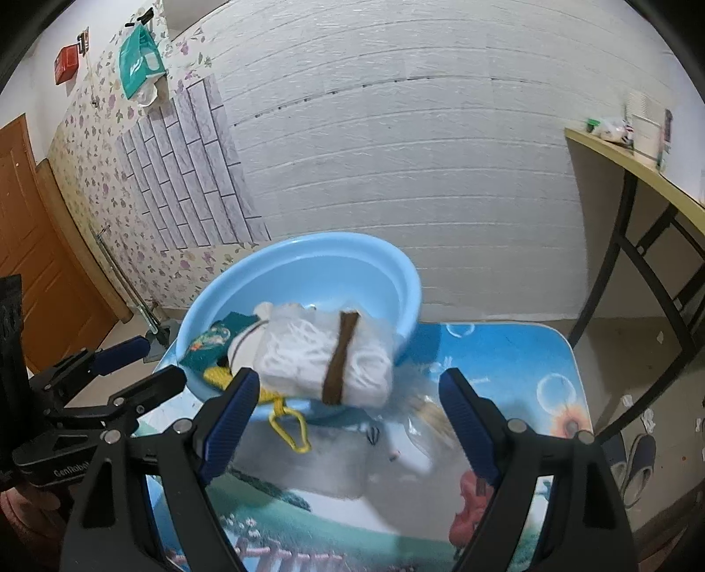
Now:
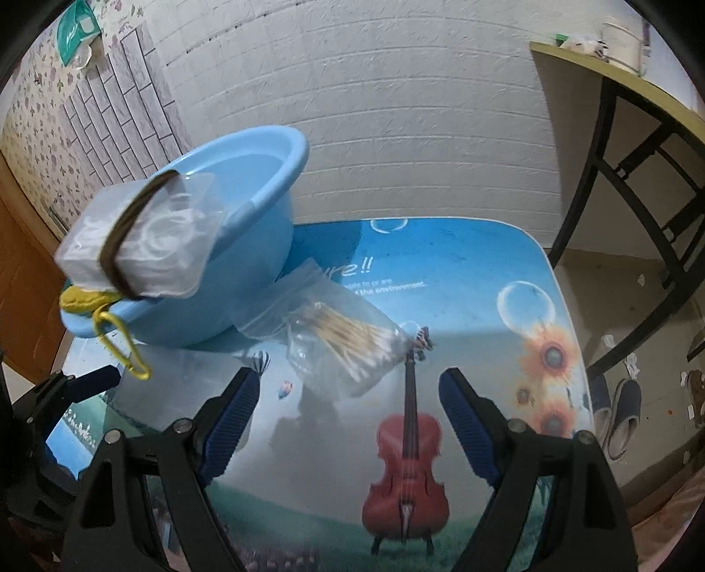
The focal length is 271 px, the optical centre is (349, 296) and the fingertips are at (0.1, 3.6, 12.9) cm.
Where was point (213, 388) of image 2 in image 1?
[344, 456]
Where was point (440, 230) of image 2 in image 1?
[498, 335]
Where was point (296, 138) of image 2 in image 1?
[405, 261]
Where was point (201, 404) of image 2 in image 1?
[338, 469]
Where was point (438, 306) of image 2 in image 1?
[499, 395]
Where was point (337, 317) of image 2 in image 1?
[434, 405]
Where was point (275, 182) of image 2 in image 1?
[411, 317]
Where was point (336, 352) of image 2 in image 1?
[436, 430]
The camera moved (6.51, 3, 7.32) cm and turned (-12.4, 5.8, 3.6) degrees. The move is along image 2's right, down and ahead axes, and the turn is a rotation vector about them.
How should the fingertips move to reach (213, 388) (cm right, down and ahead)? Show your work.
Same point in image 1: (344, 456)
Lens distortion: too large to triangulate
Depth by eye: about 13.8 cm
Right of the camera: about -8.0 cm
Down from the camera: about 5.4 cm
Offset = (right, down, depth) - fingertips = (-8.0, 5.4, 13.8) - (0.1, 3.6, 12.9) = (-8.1, 1.8, 0.9) cm
Between the fingers? no
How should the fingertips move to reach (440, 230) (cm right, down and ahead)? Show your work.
Same point in image 1: (498, 335)
Lens distortion: too large to triangulate
Depth by eye: about 22.5 cm
Right of the camera: about 8.1 cm
Down from the camera: about -5.8 cm
Offset = (right, down, depth) - fingertips = (8.1, -5.8, 22.5) - (0.1, 3.6, 12.9) = (8.0, -9.4, 9.6) cm
Between the fingers? no
